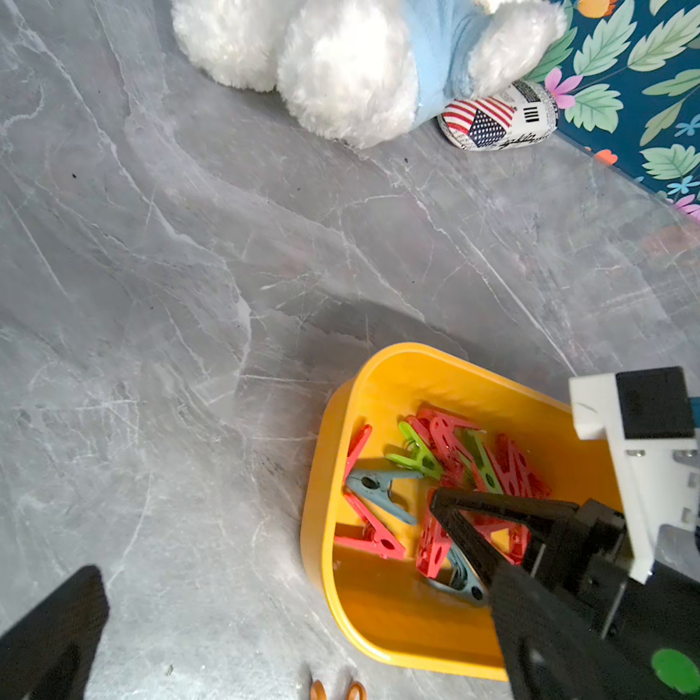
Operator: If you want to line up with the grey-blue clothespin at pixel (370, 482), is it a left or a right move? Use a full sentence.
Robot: Aligning the TCP with the grey-blue clothespin at pixel (370, 482) requires a shift to the right.
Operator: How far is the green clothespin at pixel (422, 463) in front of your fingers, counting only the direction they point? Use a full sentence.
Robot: The forward offset of the green clothespin at pixel (422, 463) from the gripper's fingertips along the tool axis is 16.9 cm.
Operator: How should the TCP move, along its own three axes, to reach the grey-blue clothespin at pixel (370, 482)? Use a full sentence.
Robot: The fingertips will meet the grey-blue clothespin at pixel (370, 482) after a gripper-frame move of 4.4 cm to the right, 11.0 cm down and 15.0 cm forward.
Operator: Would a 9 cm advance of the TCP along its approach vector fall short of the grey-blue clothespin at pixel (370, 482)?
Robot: yes
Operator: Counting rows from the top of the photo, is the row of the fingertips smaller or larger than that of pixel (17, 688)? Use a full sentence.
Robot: The row number is smaller for the fingertips.
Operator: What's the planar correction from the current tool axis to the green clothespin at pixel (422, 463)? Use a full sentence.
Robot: To line the gripper up with the green clothespin at pixel (422, 463) in its own frame, it should move 8.5 cm to the right and 10.9 cm down.
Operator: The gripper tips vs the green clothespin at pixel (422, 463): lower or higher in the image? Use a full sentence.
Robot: The gripper tips are lower in the image.
